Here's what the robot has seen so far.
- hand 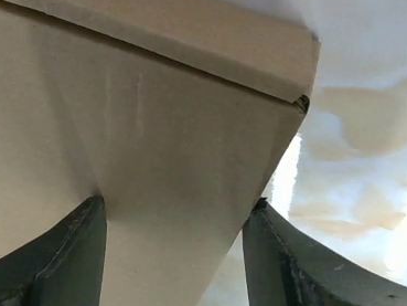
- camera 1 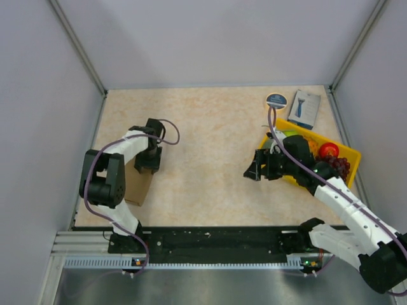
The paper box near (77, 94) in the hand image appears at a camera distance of 10.9 centimeters.
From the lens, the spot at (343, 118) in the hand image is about 13.5 centimeters away.
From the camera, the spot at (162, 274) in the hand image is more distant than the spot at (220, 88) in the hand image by 6.4 centimeters.
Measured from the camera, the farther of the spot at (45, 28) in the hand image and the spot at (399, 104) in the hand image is the spot at (399, 104) in the hand image.
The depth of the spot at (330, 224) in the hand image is 17.0 centimeters.
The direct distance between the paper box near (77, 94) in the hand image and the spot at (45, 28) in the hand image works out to 1.9 centimeters.
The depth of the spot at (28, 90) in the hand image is 11.1 centimeters.
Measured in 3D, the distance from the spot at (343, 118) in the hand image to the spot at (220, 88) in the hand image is 5.4 centimeters.
